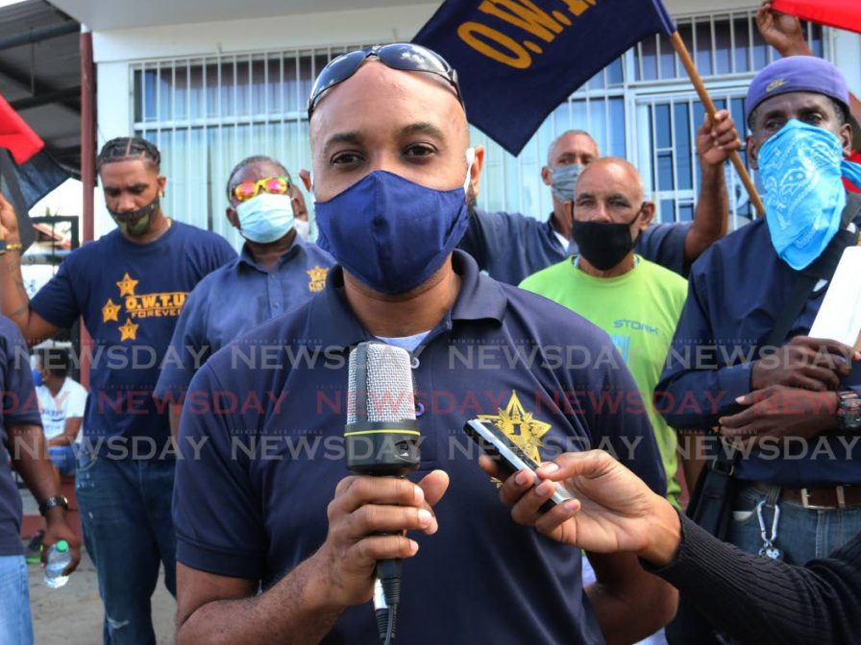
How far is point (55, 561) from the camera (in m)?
4.090
